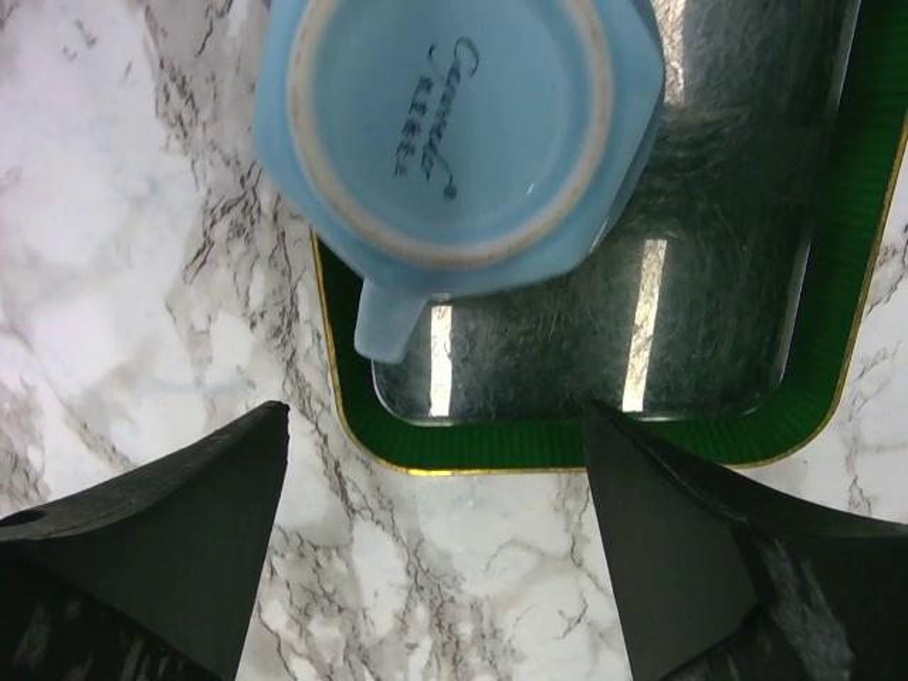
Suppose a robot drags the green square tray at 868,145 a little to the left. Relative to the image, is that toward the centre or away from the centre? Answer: toward the centre
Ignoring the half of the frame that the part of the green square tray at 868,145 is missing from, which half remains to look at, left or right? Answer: right
